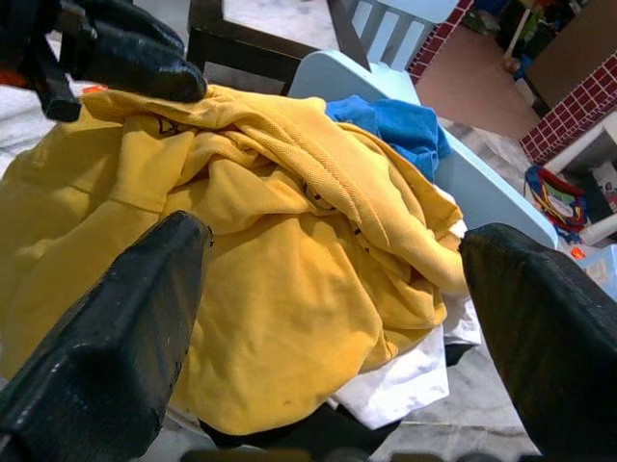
Q1. How do the white cloth at x=405, y=376 and the spot at x=131, y=38 compare, which is closer to the camera?
A1. The spot at x=131, y=38, I think.

Q2. what depth is the spot at x=463, y=166 at
[inches] Roughly is fine.
A2. Close to 16 in.

Q3. Find the depth of the spot at x=483, y=261. [inches] Roughly is fine.
A3. About 4 in.

Q4. Compute the depth of the spot at x=541, y=427 in camera coordinates. [inches] Roughly is fine.
A4. Roughly 3 in.

Q5. How far back from the lens is the spot at x=378, y=436? [inches] Roughly is fine.
A5. Looks like 10 in.

